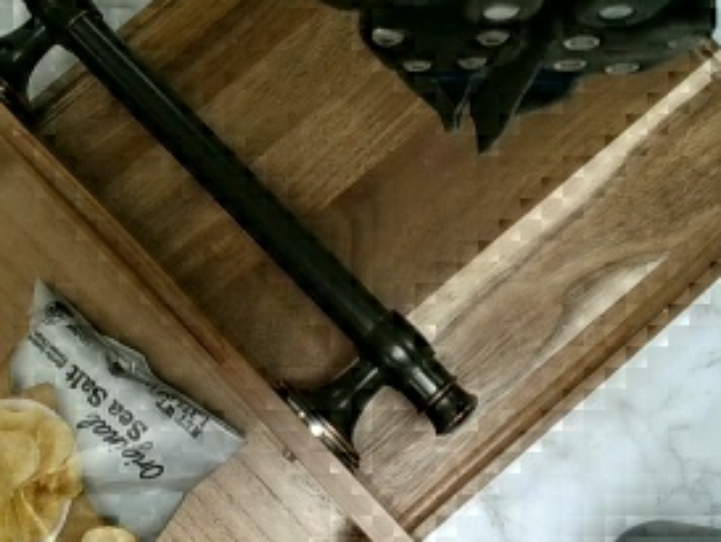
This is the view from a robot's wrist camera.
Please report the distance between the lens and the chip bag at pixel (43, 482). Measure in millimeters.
348
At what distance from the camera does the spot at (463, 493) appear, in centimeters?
41.5
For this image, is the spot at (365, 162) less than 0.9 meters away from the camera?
Yes.
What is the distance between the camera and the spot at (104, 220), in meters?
0.348
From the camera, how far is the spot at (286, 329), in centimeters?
42.6
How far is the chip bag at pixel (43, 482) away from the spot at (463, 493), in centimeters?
20.2
